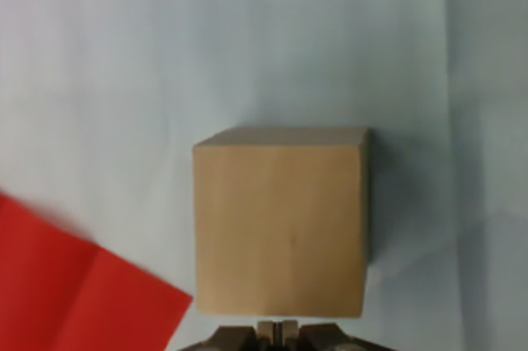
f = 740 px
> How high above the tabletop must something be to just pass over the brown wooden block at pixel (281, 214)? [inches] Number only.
2.2
